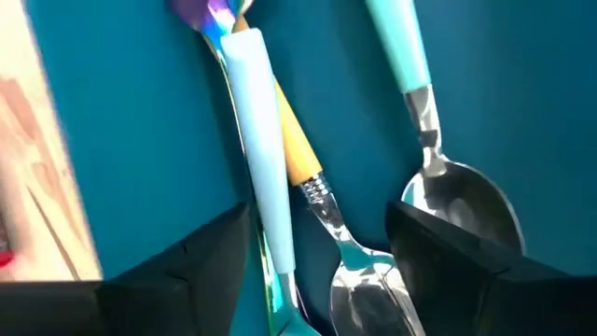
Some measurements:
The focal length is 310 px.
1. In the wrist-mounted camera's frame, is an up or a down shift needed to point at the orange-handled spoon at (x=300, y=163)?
up
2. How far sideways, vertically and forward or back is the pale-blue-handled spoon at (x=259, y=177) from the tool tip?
left 0.024 m / up 0.014 m / forward 0.005 m
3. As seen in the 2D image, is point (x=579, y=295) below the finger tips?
yes
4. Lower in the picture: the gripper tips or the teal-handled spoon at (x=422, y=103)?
the gripper tips
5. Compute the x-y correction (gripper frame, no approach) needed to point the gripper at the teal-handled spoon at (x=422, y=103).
right 0.033 m / up 0.039 m
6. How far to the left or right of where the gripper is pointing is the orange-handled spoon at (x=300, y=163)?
left 0.009 m
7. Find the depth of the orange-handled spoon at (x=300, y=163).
roughly 0.114 m
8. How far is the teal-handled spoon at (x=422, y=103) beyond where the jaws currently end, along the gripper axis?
roughly 0.012 m
